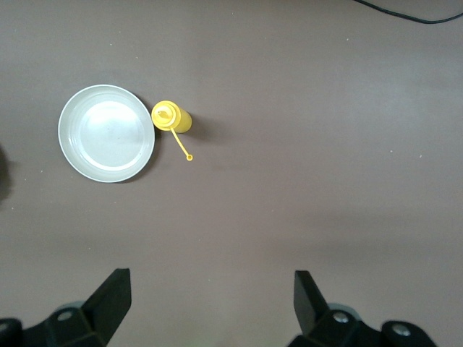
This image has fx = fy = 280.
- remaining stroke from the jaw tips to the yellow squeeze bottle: 29.5cm
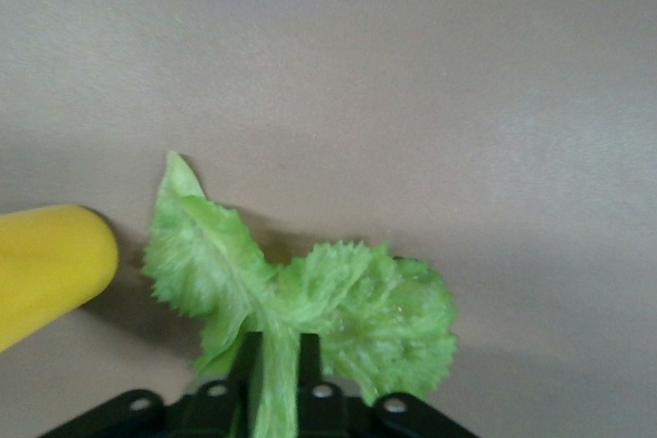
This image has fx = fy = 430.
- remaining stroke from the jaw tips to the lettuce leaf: 2.2cm
